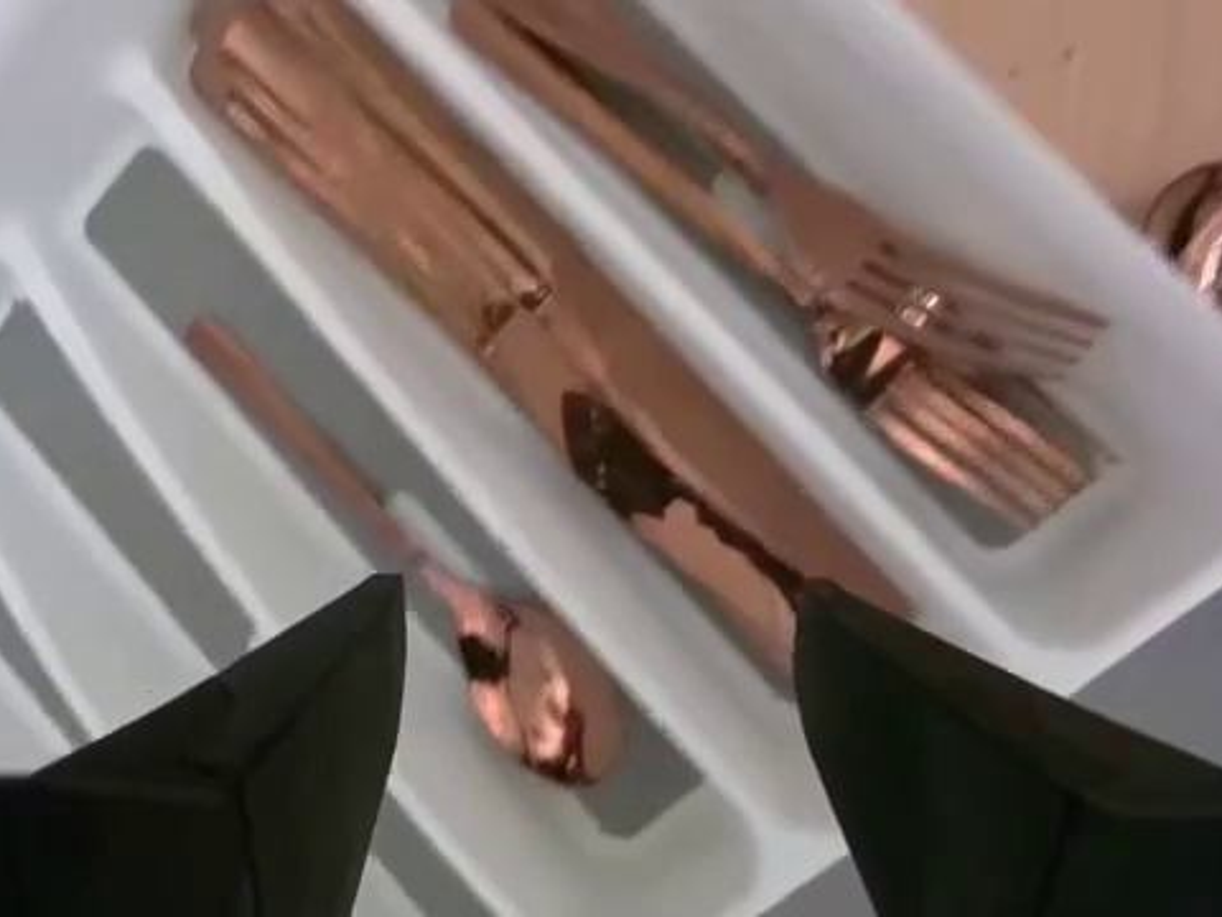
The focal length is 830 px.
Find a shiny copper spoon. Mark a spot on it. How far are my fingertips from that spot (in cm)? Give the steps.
Where the fingertips would meet: at (599, 603), depth ≈ 10.9 cm
Shiny copper spoon: at (538, 683), depth ≈ 20.6 cm
Ahead = object depth - fingertip depth = 20.6 - 10.9 = 9.7 cm
Right of the fingertips ≈ -0.6 cm
Down from the fingertips ≈ 3.7 cm
Straight-line distance = √(ahead² + right² + down²) = √(9.7² + (-0.6)² + 3.7²) = 10.4 cm
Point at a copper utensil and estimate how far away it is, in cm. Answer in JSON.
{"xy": [851, 266], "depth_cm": 18.3}
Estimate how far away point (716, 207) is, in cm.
19.2
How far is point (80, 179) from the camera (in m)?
0.228
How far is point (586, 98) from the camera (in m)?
0.198
